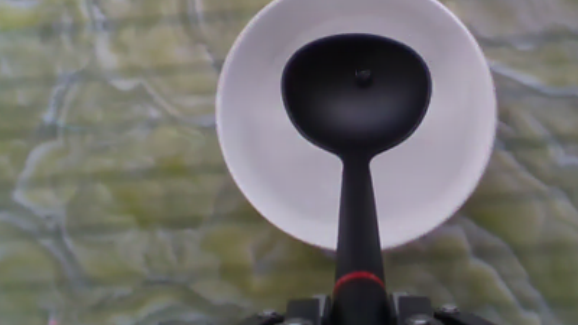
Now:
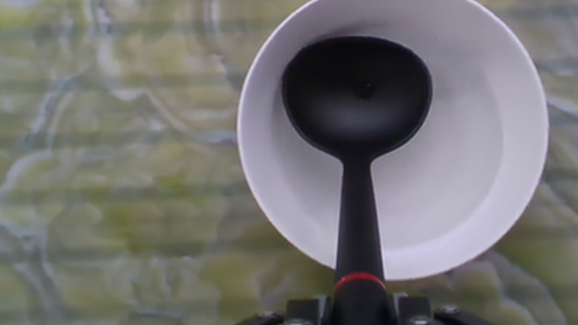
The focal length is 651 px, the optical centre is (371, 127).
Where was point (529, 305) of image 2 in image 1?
[495, 263]
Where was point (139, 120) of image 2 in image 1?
[137, 108]
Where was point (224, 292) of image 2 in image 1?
[222, 258]
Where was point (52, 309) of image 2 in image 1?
[75, 277]
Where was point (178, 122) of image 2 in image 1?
[172, 108]
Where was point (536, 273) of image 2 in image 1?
[499, 233]
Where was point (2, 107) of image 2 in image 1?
[16, 102]
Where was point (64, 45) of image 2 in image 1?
[66, 41]
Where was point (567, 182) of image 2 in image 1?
[527, 150]
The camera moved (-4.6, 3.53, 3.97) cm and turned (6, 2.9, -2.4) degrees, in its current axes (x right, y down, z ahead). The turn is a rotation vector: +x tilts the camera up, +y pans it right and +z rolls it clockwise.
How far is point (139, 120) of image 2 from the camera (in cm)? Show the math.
In image 1: (137, 108)
Lens distortion: small
With the camera's turn undone = (137, 108) rotated by (-6, -2.9, 2.4) degrees = (98, 166)
Disparity in y = 166 − 120 = 46 px
Pixels from centre = 166 − 127 = 39 px
Depth = (focal length × move down − pixels from centre × move ahead) ÷ disparity = (651 × 3.53 − 39 × 3.97) ÷ 46 = (2298.03 − 154.83) ÷ 46 = 2143.2 ÷ 46 = 46.6 cm
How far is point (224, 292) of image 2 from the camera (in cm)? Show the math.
In image 1: (222, 258)
Lens distortion: small
With the camera's turn undone = (222, 258) rotated by (-6, -2.9, 2.4) degrees = (175, 326)
Disparity in x = 175 − 224 = -49 px
Pixels from centre = 175 − 371 = -196 px
Depth = (focal length × move right − pixels from centre × move ahead) ÷ disparity = (651 × (-4.6) − (-196) × 3.97) ÷ (-49) = (-2994.6 − (-778.12)) ÷ (-49) = -2216.48 ÷ (-49) = 45.2 cm
